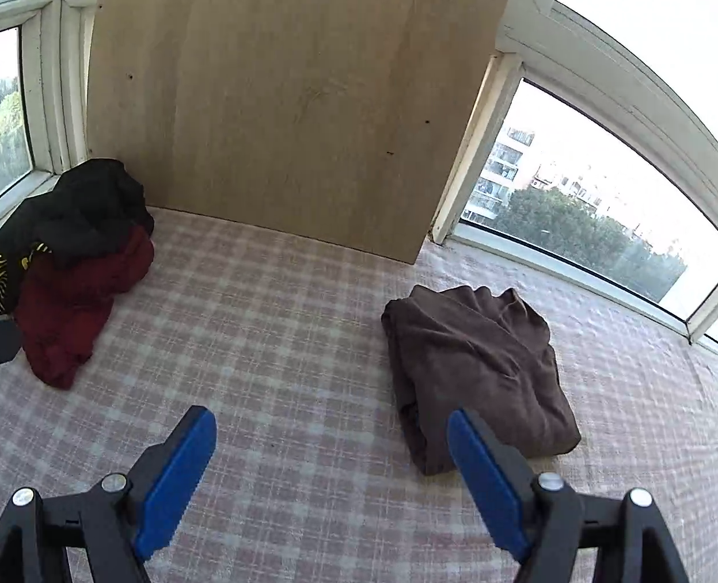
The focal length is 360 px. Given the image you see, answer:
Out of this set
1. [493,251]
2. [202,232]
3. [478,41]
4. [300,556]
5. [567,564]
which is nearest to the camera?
[567,564]

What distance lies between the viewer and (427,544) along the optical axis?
25.4cm

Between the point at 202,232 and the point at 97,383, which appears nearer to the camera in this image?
the point at 97,383

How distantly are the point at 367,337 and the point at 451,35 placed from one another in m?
0.40

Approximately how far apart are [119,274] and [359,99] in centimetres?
35.6

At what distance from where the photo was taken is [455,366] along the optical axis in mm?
340

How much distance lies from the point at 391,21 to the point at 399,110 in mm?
122

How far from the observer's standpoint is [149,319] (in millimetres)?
358

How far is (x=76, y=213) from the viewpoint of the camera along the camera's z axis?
0.31 m

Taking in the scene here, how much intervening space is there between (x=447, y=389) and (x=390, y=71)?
371mm

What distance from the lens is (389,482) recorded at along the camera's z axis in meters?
0.29

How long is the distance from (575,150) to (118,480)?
2.354 ft

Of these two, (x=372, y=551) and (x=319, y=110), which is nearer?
(x=372, y=551)

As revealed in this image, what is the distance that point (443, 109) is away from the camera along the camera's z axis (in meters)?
0.40

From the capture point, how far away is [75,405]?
25.9cm

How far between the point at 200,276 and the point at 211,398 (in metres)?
0.17

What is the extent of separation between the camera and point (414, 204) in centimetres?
48.6

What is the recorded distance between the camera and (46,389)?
25.1cm

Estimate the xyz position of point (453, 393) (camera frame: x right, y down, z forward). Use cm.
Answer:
(9.1, 9.6, 31.8)

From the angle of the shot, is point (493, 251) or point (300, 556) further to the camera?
point (493, 251)

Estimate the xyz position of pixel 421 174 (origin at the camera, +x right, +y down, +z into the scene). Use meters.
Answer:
(0.086, -0.159, 0.459)

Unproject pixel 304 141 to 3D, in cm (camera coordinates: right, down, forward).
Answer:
(-6.8, -19.8, 43.1)

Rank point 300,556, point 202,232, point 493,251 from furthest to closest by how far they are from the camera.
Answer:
point 493,251
point 202,232
point 300,556
